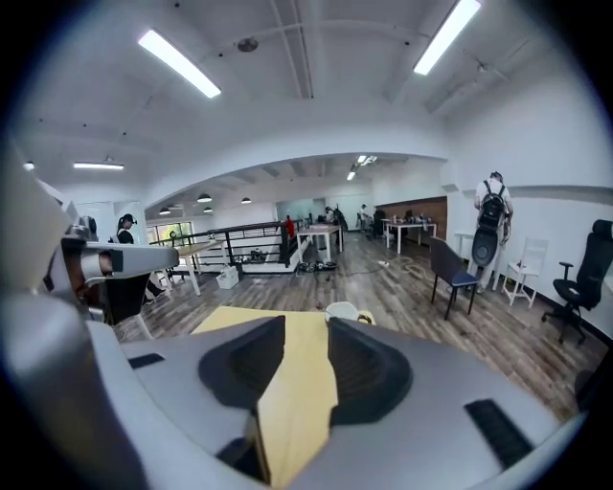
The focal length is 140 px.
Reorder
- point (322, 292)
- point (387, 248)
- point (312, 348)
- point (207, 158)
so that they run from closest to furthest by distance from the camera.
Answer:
1. point (312, 348)
2. point (322, 292)
3. point (207, 158)
4. point (387, 248)

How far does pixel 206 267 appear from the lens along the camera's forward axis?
337.2 cm

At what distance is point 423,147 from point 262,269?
421.3 cm

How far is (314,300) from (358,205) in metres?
4.972

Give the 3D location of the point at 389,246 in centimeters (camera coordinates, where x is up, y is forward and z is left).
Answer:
(1.3, 421.9, -250.3)

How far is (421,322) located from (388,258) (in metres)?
2.141

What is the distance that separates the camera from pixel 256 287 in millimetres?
2379

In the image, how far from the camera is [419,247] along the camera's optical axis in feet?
12.476

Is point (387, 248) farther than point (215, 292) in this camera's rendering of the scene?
Yes

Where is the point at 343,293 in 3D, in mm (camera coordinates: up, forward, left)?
(-669, 1995, -482)

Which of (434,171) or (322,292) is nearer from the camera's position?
(322,292)

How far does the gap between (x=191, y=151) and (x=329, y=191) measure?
484.9 cm

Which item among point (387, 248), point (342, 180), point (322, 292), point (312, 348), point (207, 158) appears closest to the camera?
point (312, 348)

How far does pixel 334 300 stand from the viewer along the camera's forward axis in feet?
5.982

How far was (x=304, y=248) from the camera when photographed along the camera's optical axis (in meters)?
4.761

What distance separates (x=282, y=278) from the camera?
270.2cm

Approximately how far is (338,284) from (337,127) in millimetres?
2838

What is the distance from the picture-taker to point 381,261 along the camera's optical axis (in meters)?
3.045

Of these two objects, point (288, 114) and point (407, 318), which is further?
point (288, 114)

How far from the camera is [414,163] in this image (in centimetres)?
359.3

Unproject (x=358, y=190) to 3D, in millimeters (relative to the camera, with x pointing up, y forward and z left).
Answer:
(2324, 5603, -2025)

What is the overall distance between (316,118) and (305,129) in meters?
0.332

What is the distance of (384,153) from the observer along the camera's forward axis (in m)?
2.269
